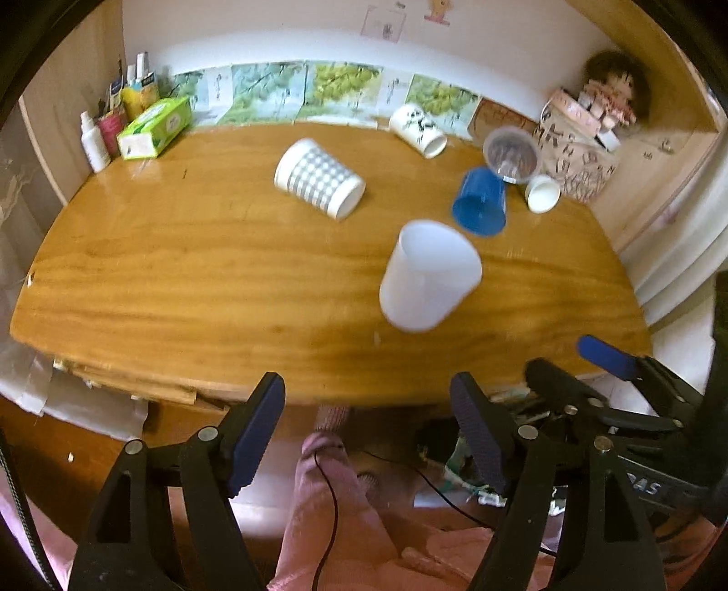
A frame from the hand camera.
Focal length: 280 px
Query: With the camera turning leftward, would whatever is at the centre of the current view leave the shot later or earlier than the green box at pixel (155, 127)?
Result: Earlier.
Query: If only the left half of the picture were kept, would the part of the patterned box at pixel (578, 159) be cropped out?
Result: Yes.
